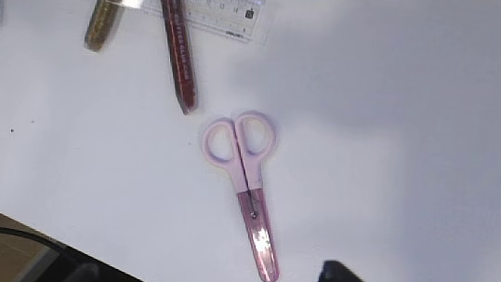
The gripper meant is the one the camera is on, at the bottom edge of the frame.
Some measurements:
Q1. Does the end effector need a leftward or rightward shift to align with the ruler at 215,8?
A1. Right.

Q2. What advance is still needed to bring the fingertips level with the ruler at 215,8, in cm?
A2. Roughly 24.5 centimeters.

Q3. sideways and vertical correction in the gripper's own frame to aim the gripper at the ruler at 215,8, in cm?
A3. 1.2 centimeters right, 4.9 centimeters up.

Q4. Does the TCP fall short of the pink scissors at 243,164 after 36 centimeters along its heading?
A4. No.

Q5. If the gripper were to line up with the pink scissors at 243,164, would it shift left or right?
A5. Right.

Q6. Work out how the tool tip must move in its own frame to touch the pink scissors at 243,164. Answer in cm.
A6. 3.1 centimeters right, 5.1 centimeters down, 19.8 centimeters forward.

